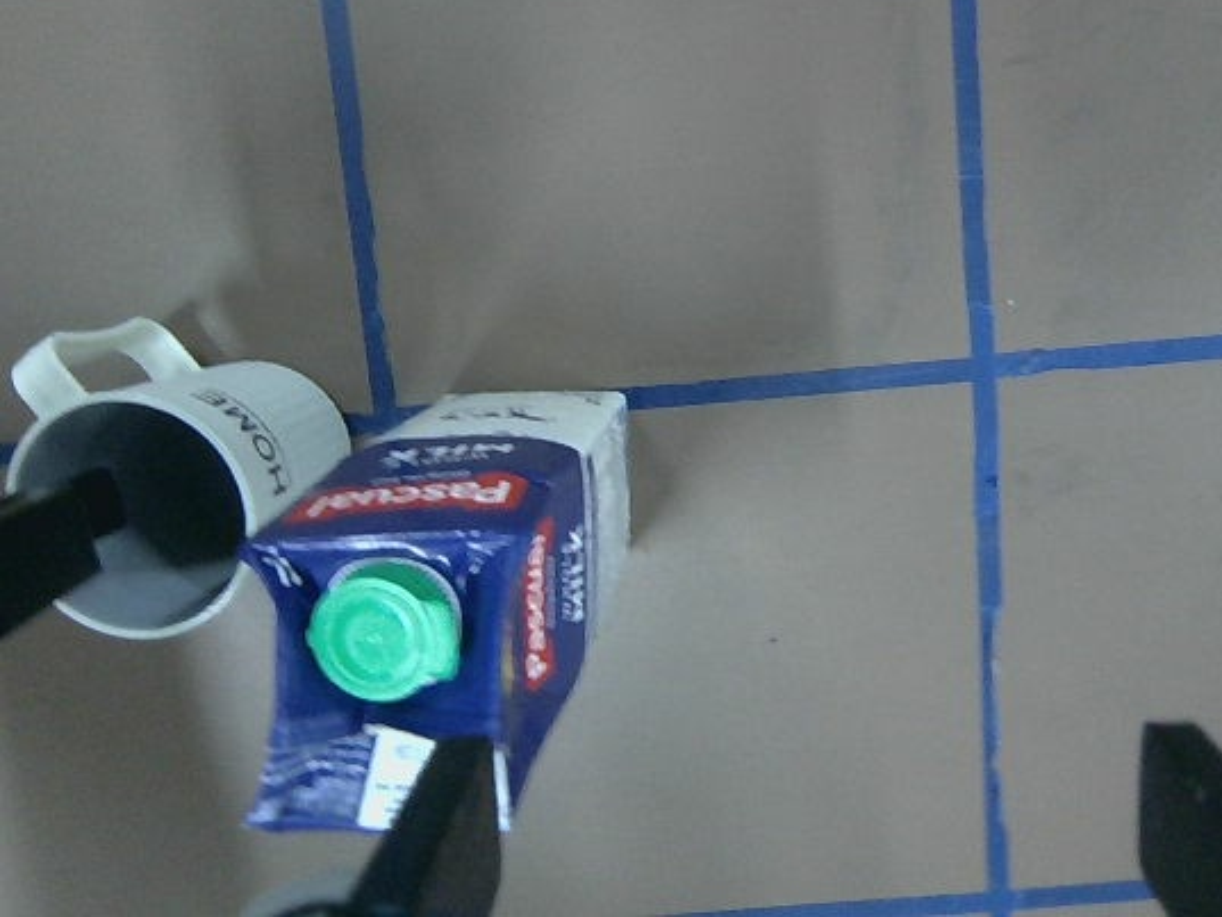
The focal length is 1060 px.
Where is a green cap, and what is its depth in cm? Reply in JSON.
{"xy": [387, 622], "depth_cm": 24.1}
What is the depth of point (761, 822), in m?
0.464
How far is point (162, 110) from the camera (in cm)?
41.8
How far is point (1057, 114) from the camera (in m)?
0.416
